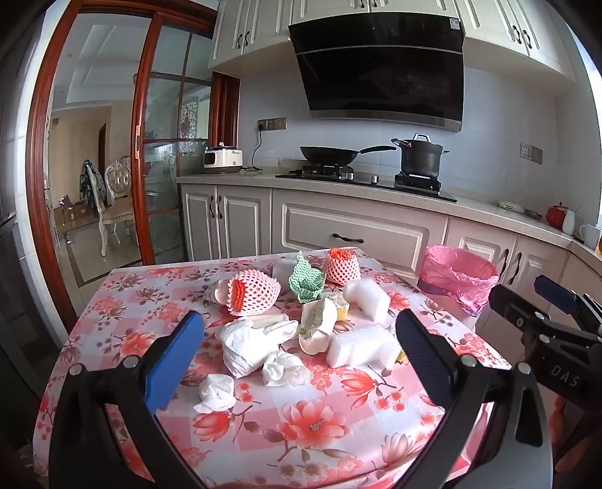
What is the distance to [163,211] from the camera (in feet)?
4.929

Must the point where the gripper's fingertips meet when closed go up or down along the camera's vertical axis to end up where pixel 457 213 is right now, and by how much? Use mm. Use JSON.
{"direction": "up", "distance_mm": 150}

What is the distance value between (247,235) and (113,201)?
9.781 ft

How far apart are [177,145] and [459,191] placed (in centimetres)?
192.6

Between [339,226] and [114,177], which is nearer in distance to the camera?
[339,226]

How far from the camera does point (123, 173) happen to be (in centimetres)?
278.7

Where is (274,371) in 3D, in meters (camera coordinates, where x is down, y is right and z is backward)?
(0.160, -0.032, -0.268)

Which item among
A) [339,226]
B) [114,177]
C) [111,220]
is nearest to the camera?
[339,226]

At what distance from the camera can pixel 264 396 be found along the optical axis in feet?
0.864

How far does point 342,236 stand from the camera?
927mm

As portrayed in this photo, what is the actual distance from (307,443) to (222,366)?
0.172m

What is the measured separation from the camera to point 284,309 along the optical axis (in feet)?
1.485

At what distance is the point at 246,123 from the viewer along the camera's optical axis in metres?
1.667

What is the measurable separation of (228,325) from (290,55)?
5.163 feet

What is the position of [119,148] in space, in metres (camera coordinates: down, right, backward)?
(-1.941, -3.537, -3.226)

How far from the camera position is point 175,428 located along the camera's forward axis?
0.627 feet

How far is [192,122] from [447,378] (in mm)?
1972

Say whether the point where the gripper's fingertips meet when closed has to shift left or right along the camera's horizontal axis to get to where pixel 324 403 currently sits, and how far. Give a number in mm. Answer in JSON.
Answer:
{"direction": "right", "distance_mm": 33}

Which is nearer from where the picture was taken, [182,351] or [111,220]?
[182,351]

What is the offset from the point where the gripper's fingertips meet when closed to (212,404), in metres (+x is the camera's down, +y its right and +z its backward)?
(0.149, -0.103, -0.083)

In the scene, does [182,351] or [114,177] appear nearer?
[182,351]

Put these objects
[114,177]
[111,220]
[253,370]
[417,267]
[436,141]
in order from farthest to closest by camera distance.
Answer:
[114,177]
[111,220]
[436,141]
[417,267]
[253,370]

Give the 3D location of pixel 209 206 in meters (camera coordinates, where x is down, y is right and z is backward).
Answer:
(-0.240, -0.529, -1.280)

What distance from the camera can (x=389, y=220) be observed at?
31.83 inches

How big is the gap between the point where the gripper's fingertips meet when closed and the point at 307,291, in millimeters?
319

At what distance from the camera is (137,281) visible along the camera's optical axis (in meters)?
0.504

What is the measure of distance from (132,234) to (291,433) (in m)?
3.437
